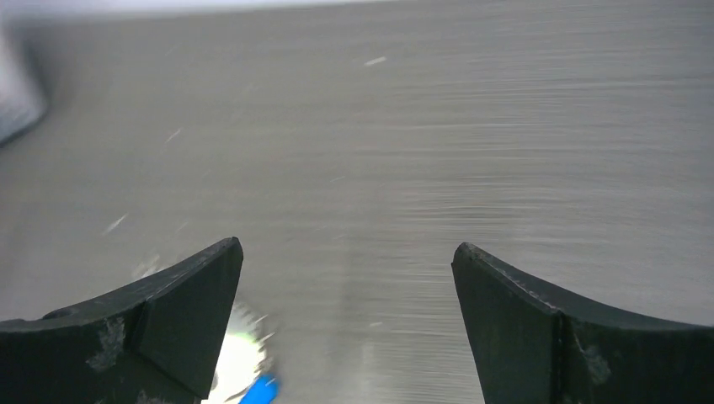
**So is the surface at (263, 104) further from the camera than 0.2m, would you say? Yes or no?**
yes

